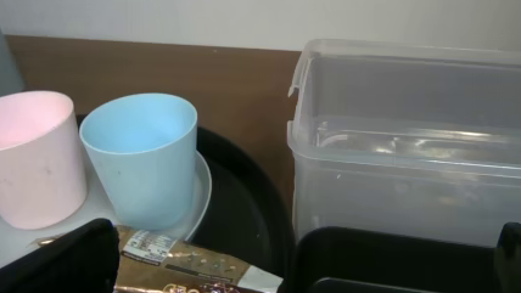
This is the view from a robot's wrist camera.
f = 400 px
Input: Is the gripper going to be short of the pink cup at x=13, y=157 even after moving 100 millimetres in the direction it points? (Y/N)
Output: Y
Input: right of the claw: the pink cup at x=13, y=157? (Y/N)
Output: N
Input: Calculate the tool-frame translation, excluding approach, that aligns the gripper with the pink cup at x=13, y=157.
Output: 183 millimetres to the left / 66 millimetres down
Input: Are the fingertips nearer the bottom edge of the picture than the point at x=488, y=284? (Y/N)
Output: N
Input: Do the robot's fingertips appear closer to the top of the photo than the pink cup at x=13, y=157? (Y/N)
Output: N
